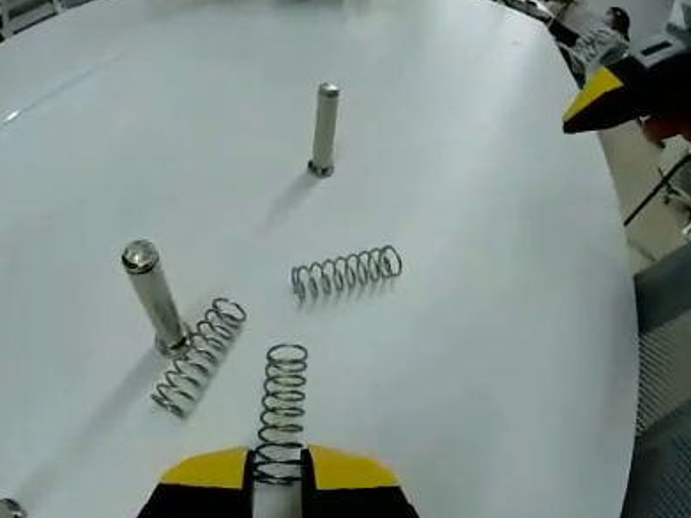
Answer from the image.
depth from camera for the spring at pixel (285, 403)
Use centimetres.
13.6 cm.
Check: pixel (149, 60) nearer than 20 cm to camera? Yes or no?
No.
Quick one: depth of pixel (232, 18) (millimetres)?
Roughly 468 mm from the viewpoint.
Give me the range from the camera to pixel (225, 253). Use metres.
Around 0.178 m.
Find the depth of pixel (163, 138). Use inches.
9.3 in, roughly.
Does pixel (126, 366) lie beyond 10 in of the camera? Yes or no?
No.
